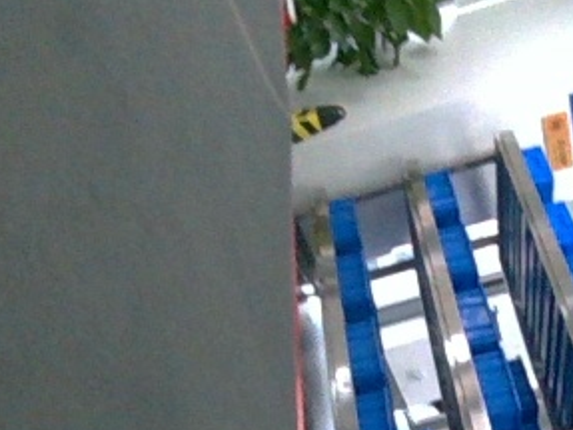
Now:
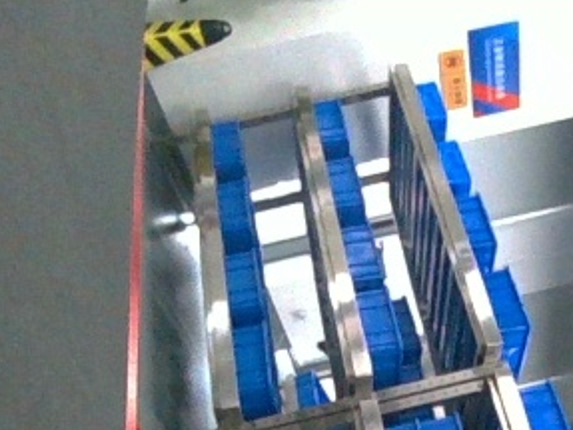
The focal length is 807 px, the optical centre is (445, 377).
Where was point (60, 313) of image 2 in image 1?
[250, 421]
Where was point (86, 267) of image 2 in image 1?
[265, 375]
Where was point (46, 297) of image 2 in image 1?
[240, 408]
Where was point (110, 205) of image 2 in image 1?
[278, 314]
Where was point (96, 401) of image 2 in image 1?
out of view
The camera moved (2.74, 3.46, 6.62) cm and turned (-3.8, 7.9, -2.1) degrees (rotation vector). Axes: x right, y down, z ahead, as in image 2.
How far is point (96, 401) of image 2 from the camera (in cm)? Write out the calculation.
Match in image 1: out of view, so can't triangulate
Depth ~ 65.0 cm
